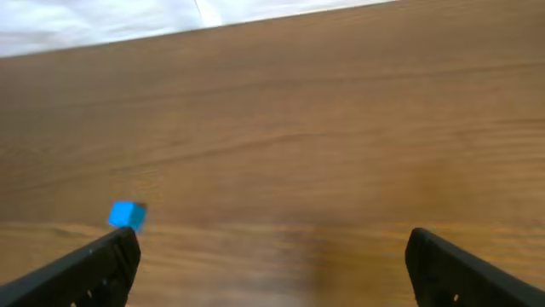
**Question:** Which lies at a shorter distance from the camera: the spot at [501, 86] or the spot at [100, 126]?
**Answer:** spot at [501, 86]

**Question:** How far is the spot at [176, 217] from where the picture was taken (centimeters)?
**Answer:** 33.6

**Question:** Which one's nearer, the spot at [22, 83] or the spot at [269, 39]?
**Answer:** spot at [269, 39]

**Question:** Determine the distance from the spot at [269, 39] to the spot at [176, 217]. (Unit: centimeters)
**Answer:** 32.7

